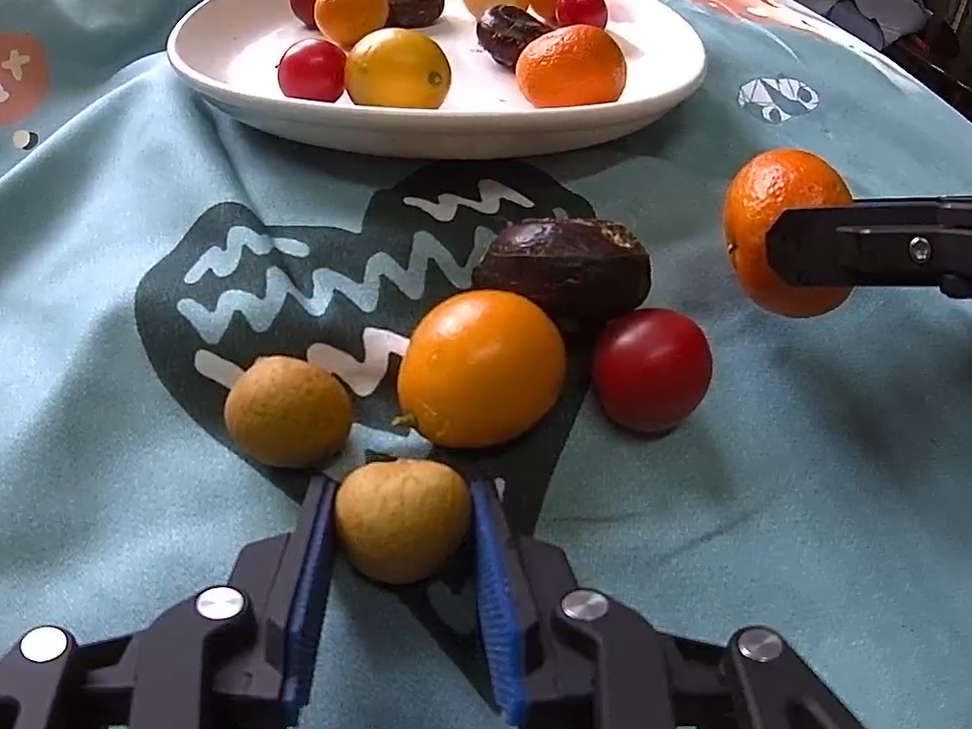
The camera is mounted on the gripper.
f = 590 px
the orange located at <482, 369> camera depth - 13 cm
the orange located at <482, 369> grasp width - 4 cm
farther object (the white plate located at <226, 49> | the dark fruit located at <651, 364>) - the white plate
